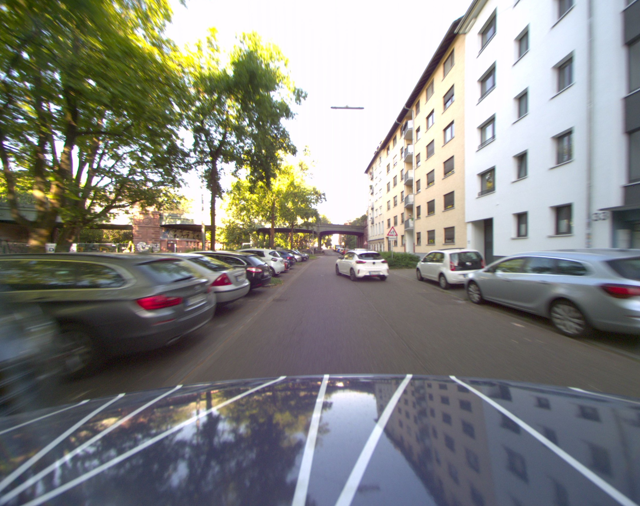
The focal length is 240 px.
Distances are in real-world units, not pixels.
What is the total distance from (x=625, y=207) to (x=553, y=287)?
7.19 m

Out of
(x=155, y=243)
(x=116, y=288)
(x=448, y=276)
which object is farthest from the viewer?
(x=155, y=243)

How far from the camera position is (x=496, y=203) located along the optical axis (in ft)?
44.4

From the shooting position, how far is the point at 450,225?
62.0 feet

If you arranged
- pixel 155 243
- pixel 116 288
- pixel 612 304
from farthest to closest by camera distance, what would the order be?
pixel 155 243 > pixel 612 304 > pixel 116 288

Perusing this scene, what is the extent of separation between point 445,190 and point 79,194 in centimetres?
2486

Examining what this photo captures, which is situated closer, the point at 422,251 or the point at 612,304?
the point at 612,304

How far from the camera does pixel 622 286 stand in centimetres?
345

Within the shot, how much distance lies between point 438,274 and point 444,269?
433 mm

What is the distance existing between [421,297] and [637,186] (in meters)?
7.62

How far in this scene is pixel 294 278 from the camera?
46.1ft

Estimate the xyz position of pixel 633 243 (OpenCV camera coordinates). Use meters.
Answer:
(10.66, -0.33, 7.98)

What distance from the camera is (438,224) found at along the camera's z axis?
20830mm

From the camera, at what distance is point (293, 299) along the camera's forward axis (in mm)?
8344

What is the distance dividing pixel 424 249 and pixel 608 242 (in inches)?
619

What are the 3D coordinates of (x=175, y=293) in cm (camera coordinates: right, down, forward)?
(-199, 56, 345)

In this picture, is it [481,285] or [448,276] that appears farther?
[448,276]

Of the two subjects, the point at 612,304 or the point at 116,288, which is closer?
the point at 116,288

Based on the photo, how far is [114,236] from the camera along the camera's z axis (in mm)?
49716

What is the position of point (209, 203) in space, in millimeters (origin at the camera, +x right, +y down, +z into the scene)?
(-4846, -2186, 10935)

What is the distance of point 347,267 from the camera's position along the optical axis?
12041mm

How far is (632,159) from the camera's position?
799 cm

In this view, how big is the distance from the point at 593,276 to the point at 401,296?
5021mm
